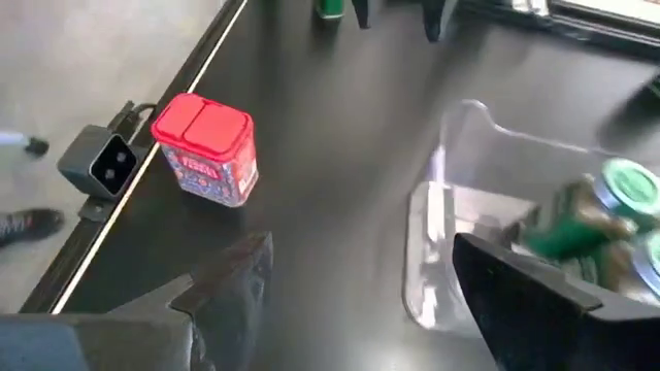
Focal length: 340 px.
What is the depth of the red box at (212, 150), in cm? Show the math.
Physical size ~ 8.9 cm
Edges: (152, 126), (257, 168)
Size in pixels = sqrt((257 - 152)**2 + (168 - 126)**2) = 113 px
Distance = focal length * physical size / size in pixels = 340 * 8.9 / 113 = 26.8 cm
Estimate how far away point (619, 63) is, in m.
0.53
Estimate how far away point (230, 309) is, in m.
0.08
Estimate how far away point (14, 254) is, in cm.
102.5
